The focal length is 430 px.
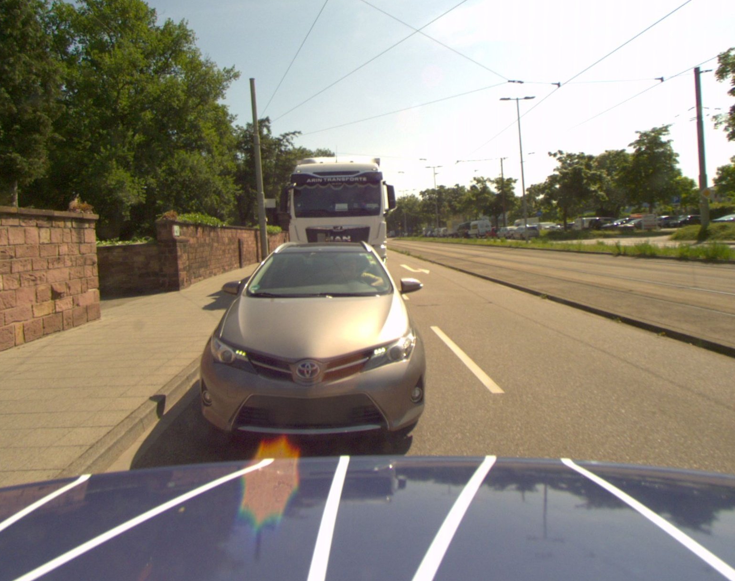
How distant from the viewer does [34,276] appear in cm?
625

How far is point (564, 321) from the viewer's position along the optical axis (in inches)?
319

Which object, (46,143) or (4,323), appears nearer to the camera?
(4,323)

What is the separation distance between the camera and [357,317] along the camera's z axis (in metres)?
3.80

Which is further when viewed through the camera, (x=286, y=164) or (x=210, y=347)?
(x=286, y=164)

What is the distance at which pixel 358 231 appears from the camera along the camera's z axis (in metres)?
10.5

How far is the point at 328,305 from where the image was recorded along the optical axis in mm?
4104

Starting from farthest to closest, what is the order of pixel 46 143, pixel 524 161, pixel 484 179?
pixel 484 179, pixel 524 161, pixel 46 143

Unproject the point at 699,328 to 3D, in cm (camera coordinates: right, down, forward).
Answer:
(492, 53, 683)

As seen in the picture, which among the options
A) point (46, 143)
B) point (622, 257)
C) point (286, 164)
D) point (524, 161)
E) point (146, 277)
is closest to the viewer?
point (146, 277)

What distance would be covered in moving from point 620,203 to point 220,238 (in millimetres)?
77897

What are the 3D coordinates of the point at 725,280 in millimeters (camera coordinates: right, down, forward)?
(8773, -302, 11185)

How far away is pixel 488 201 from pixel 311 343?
213 ft

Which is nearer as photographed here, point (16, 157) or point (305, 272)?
point (305, 272)

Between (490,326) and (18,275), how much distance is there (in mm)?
7429

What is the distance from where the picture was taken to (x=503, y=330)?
7.47 meters

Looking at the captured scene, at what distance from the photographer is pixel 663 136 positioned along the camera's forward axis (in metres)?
39.2

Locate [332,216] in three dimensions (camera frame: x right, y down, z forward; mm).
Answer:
(-902, -1842, 10550)

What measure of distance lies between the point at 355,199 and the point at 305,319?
9.38 metres

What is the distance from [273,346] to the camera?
318 cm

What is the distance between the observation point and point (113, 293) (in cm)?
1258

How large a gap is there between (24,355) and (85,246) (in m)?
2.32

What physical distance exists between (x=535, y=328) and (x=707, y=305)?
3618 mm
